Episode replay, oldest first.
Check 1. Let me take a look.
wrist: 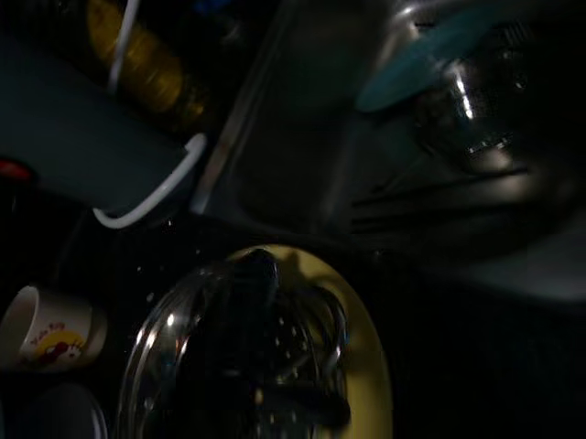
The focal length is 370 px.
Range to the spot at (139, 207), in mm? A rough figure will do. about 382 mm
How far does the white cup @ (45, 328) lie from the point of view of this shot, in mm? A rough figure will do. about 364 mm
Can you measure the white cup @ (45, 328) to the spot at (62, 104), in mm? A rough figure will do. about 217 mm
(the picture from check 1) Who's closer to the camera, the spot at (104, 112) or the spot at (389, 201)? the spot at (104, 112)
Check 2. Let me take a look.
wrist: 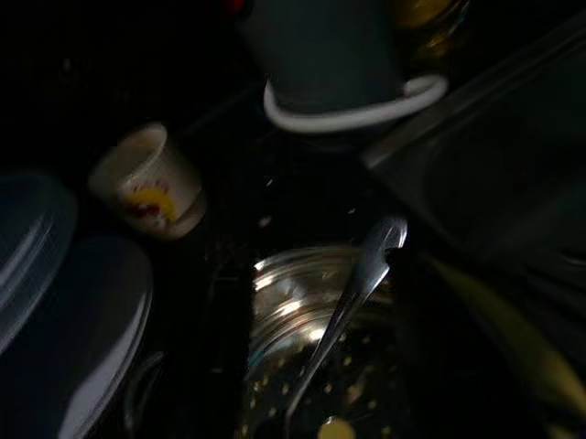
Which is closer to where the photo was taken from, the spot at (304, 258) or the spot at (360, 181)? the spot at (304, 258)
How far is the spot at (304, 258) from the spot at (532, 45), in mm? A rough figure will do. about 345 mm
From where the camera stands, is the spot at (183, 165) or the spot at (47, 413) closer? the spot at (47, 413)
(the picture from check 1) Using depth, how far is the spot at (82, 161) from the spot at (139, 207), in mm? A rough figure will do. about 68 mm
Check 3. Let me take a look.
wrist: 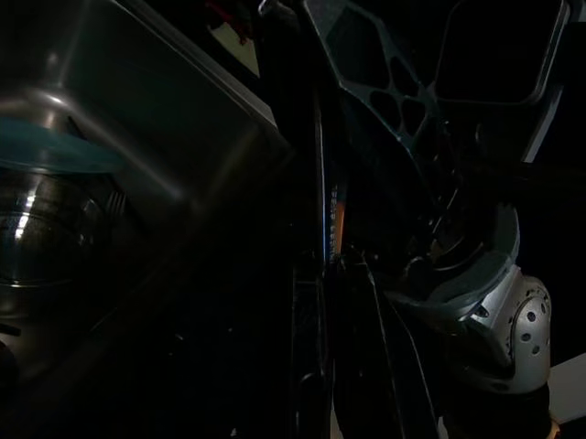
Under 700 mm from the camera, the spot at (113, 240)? yes
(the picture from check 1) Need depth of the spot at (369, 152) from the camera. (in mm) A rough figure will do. about 515 mm
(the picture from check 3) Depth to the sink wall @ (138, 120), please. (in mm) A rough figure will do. about 513 mm
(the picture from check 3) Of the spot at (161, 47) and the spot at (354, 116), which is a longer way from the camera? the spot at (161, 47)
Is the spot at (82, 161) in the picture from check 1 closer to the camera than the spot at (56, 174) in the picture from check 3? yes
